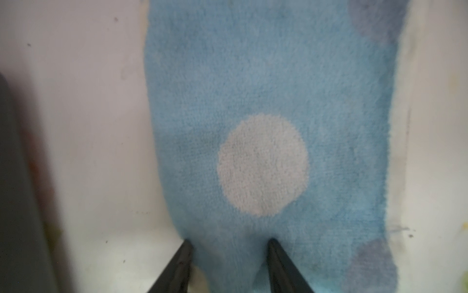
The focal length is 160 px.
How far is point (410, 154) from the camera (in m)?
0.09
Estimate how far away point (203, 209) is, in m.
0.09
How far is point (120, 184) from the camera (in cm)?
9.3
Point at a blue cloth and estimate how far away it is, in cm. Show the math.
Location: (265, 89)
Endpoints: (155, 146), (388, 146)
Span in pixels = 388 - 155 = 233 px
Real span ≈ 12.7 cm
Distance = focal length × real span / span in pixels = 160 × 12.7 / 233 = 8.7 cm
